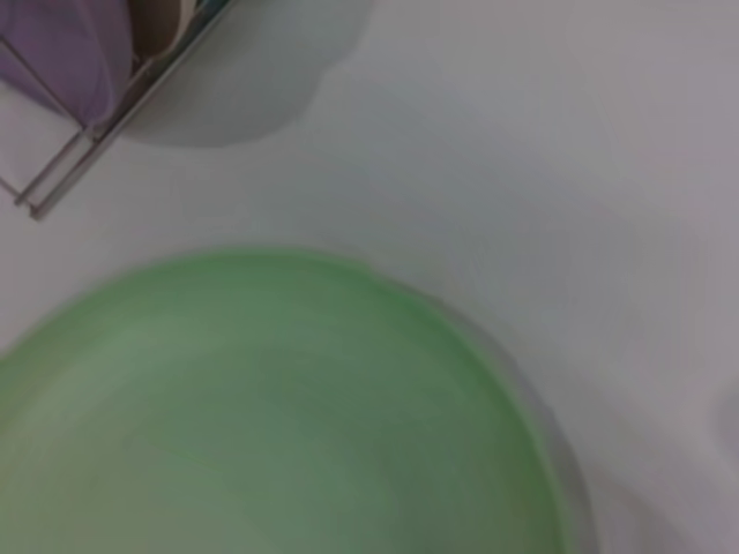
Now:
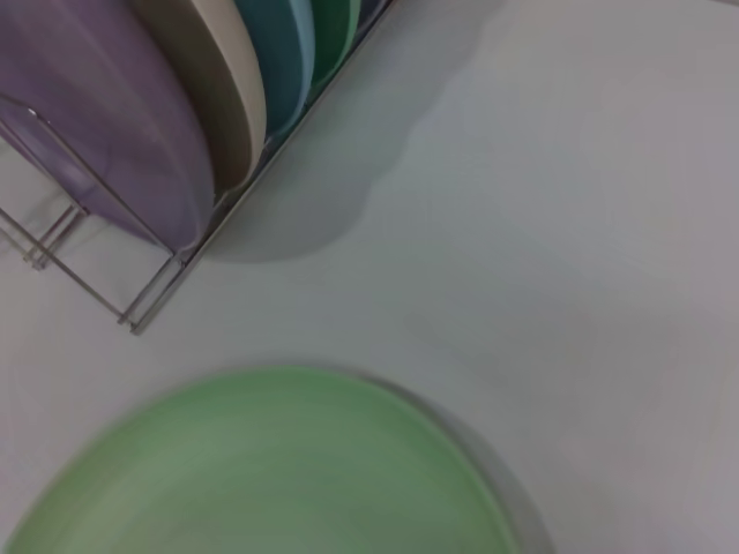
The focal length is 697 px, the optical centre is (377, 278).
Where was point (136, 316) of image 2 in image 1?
[37, 198]
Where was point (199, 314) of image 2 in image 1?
[111, 201]
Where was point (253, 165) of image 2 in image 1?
[182, 28]
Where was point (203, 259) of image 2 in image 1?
[120, 136]
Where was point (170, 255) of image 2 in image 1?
[78, 129]
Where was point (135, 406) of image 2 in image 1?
[32, 302]
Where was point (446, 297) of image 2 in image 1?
[399, 205]
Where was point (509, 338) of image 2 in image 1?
[466, 257]
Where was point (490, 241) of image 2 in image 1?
[453, 146]
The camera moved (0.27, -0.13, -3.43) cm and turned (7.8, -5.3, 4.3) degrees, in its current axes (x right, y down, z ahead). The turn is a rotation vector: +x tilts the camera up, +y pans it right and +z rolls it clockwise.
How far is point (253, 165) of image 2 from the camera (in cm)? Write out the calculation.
In image 1: (182, 28)
Lens distortion: small
Without the rotation = (182, 28) rotated by (-7.8, 5.3, -4.3) degrees = (242, 147)
Disparity in y = 147 - 165 = -18 px
Pixels from centre = 147 - 278 = -131 px
Depth = (focal length * move down - pixels from centre * move ahead) / disparity = (697 * (-0.13) - (-131) * (-3.43)) / (-18) = (-90.61 - 449.33) / (-18) = -539.94 / (-18) = 30.0 cm
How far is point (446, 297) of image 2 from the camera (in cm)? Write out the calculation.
In image 1: (399, 205)
Lens distortion: small
Without the rotation = (399, 205) rotated by (-7.8, 5.3, -4.3) degrees = (462, 296)
Disparity in x = 462 - 446 = 16 px
Pixels from centre = 462 - 377 = 85 px
Depth = (focal length * move right - pixels from centre * move ahead) / disparity = (697 * 0.27 - 85 * (-3.43)) / 16 = (188.19 - (-291.55)) / 16 = 479.74 / 16 = 30.0 cm
